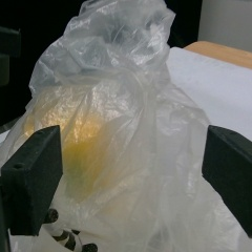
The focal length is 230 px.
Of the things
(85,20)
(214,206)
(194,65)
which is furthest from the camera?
(194,65)

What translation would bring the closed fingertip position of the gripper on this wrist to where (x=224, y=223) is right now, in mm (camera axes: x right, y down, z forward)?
(88, 84, 103)

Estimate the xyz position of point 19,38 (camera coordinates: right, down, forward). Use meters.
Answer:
(-0.101, -0.083, 0.210)

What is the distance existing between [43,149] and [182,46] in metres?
1.42

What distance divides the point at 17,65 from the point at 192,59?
81.6cm

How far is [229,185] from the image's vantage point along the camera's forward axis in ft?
0.28

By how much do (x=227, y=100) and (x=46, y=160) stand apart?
1.121 ft

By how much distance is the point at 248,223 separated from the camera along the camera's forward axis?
0.254 ft

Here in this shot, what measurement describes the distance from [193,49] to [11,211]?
55.4 cm

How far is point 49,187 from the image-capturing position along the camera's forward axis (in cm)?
8.3

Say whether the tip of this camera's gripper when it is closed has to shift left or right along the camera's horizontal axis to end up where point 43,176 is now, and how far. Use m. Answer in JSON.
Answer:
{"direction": "left", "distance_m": 0.031}

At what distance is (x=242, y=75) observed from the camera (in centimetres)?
40.9

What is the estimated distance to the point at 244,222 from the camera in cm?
7.9

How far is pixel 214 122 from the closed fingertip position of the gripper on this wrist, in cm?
24.9

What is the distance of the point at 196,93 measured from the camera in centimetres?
38.7

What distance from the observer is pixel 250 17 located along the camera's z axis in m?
1.26

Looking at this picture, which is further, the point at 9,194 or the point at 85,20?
the point at 85,20

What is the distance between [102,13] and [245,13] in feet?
4.55

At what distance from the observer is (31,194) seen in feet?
0.22

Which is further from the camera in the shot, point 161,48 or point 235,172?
point 161,48

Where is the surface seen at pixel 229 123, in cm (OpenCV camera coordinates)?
(14.2, -0.4, 32.3)

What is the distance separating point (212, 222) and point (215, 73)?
11.33 inches

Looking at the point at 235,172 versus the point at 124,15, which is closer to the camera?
the point at 235,172

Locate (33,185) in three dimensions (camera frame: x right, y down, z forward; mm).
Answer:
(-28, 18, 67)

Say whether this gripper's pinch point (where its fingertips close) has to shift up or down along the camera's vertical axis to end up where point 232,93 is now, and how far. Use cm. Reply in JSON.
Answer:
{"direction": "up", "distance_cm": 5.7}

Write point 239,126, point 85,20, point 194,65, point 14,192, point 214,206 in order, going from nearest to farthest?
point 14,192
point 85,20
point 214,206
point 239,126
point 194,65

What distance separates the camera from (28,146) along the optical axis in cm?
7.8
